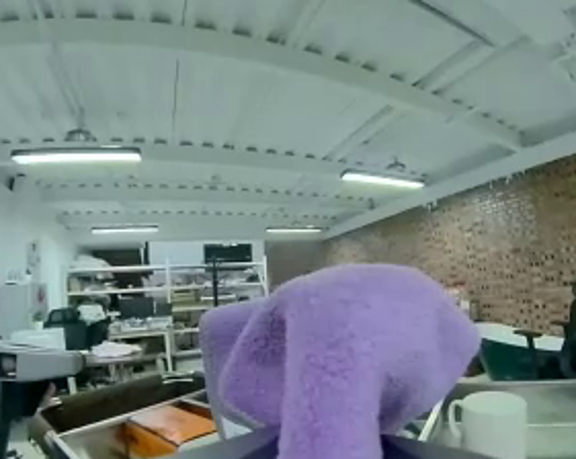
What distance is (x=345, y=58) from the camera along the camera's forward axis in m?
2.183

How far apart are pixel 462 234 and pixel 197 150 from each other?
3444 millimetres

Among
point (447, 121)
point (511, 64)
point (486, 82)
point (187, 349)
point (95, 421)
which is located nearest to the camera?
point (95, 421)

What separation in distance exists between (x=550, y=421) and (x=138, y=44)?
2.390 metres

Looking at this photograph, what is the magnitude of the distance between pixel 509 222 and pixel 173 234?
199.35 inches

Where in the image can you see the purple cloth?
(333, 371)

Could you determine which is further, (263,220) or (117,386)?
(263,220)

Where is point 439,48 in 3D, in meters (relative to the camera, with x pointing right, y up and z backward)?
(1.044, 1.370, -1.966)

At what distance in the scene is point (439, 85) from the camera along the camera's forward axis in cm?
236.2

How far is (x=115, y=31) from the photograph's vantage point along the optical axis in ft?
5.501

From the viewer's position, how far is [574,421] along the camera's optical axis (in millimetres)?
295

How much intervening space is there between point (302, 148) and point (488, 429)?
11.862 feet

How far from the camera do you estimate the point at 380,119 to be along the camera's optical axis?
2959 millimetres

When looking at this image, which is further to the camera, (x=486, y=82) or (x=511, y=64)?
(x=486, y=82)

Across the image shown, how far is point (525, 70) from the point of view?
1.991 m

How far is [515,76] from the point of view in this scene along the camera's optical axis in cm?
208.9

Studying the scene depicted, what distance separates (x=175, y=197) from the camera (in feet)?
15.185

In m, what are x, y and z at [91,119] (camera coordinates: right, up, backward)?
(-1.861, 1.057, -2.738)
